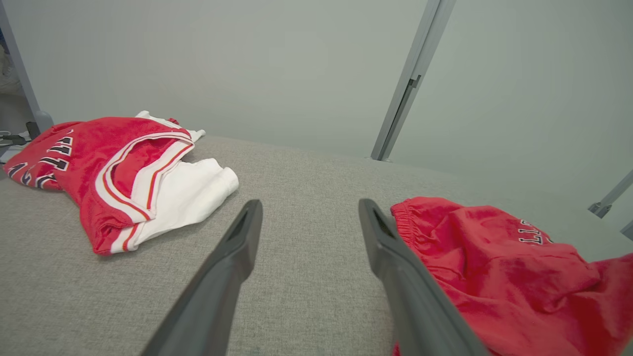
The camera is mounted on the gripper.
please estimate depth for the surface at <246, 52>

58cm.

please estimate depth for the jersey at <128, 168>

26cm.

please estimate depth for the shorts at <494, 256>

21cm.

please estimate depth for the surface at <512, 294>

19cm.

